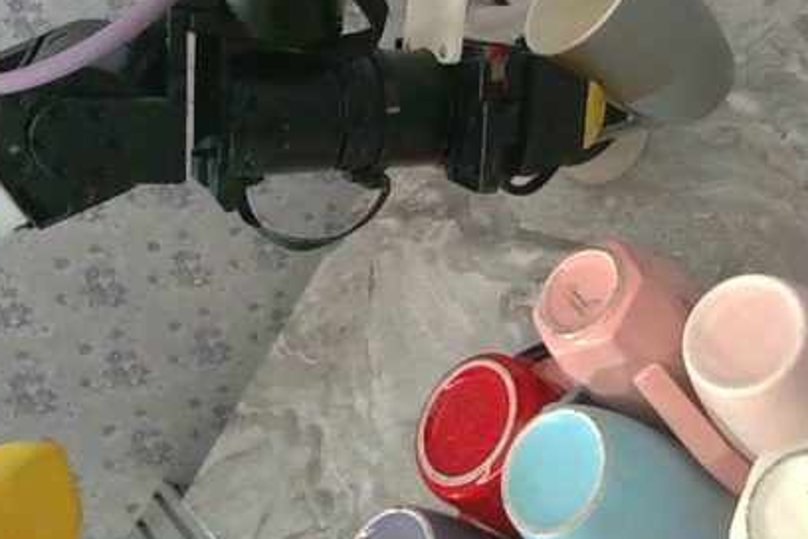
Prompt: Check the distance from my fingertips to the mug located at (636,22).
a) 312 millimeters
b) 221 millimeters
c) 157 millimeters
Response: a

